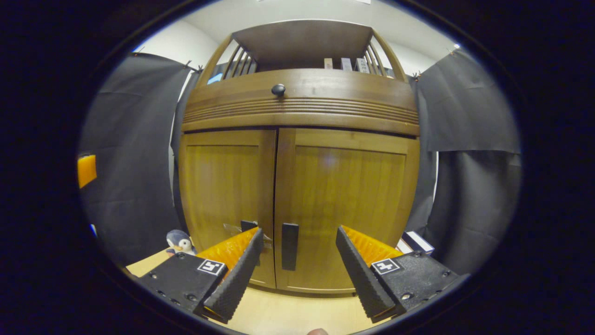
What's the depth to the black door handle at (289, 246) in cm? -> 23.5
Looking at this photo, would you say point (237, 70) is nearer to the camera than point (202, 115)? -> Nope.
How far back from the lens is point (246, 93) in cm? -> 26.2
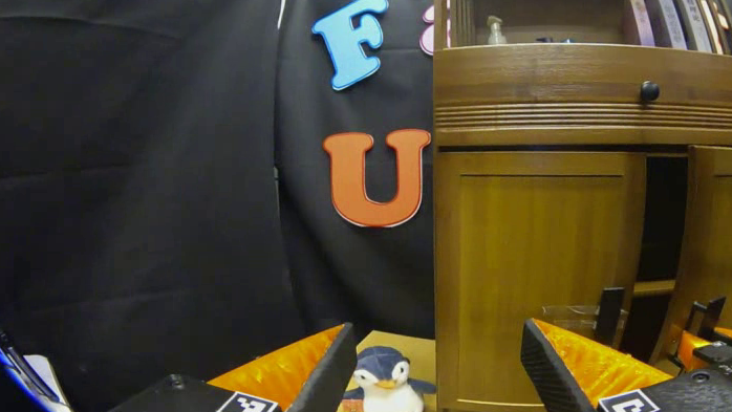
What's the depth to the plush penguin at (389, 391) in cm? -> 49.6
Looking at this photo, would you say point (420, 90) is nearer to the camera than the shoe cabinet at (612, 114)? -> Nope.
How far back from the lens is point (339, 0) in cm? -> 87.5
